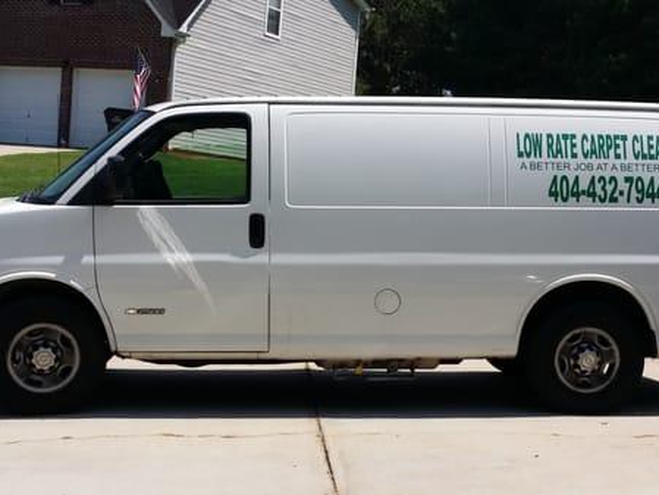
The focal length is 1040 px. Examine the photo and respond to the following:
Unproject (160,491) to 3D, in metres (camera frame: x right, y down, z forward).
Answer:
(-0.86, 1.24, 5.36)

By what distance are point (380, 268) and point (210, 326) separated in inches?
45.8

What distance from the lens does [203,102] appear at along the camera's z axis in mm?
7025

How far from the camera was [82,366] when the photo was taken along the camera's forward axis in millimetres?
6767

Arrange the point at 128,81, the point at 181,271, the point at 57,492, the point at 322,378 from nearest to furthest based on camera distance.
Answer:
the point at 57,492
the point at 181,271
the point at 322,378
the point at 128,81

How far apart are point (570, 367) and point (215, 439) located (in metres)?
2.45

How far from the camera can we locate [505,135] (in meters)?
6.91

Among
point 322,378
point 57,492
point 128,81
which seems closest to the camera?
point 57,492

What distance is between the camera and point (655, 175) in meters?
6.90

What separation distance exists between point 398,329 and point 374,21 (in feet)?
138

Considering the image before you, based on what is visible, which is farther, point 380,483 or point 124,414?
point 124,414

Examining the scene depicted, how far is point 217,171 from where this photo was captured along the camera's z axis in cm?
691

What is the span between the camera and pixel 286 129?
6851 millimetres

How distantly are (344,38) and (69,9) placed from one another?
30.8 feet

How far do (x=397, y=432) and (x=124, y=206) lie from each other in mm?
2266

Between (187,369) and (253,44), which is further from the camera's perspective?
(253,44)

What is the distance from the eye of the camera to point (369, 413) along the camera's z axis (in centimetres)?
714

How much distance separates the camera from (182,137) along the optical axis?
7089mm

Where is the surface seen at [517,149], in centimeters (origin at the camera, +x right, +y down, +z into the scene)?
(125, -65, 688)

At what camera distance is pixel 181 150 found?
7.14m

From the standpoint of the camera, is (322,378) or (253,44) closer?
(322,378)

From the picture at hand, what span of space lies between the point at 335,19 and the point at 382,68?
14.1 metres

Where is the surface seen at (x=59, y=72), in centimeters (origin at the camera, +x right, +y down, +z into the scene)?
(-762, -493, 2974)
